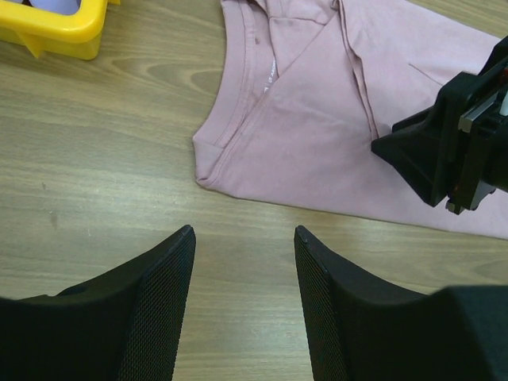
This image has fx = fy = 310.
With the gripper as reference, the pink cloth at <321, 75> sits to the right.
The fingertips would draw level with the pink cloth at <321, 75> after a forward move of 19.8cm.
